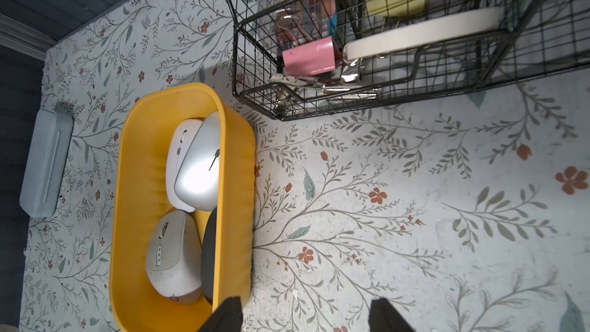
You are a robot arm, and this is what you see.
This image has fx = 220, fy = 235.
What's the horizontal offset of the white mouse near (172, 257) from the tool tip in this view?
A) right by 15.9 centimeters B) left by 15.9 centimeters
B)
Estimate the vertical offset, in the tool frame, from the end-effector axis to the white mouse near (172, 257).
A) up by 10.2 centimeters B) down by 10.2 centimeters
B)
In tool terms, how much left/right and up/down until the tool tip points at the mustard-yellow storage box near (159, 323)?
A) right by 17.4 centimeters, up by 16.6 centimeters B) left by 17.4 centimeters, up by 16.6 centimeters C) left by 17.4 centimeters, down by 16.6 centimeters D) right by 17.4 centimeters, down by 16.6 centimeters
C)
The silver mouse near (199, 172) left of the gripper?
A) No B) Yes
B)
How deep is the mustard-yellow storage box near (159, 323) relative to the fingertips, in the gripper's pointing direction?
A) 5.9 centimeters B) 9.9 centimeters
B)
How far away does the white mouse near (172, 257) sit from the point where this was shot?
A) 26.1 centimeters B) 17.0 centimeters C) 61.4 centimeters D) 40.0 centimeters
A)
